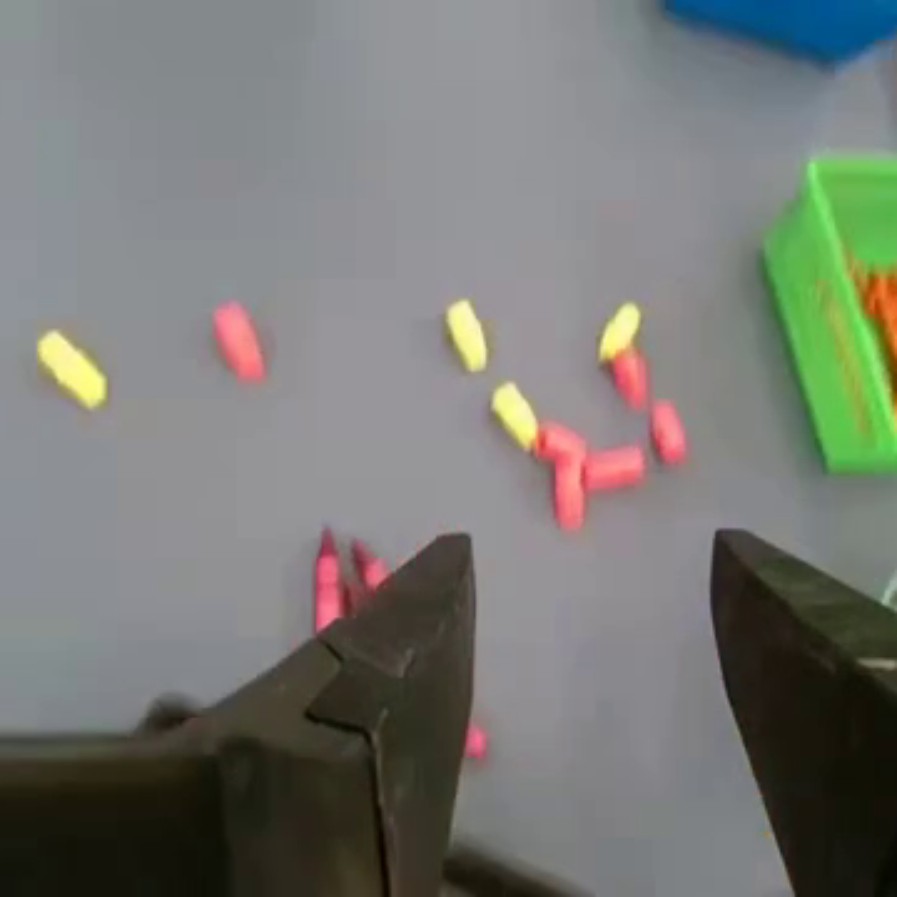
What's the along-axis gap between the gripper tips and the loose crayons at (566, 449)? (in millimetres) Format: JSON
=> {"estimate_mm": 223}
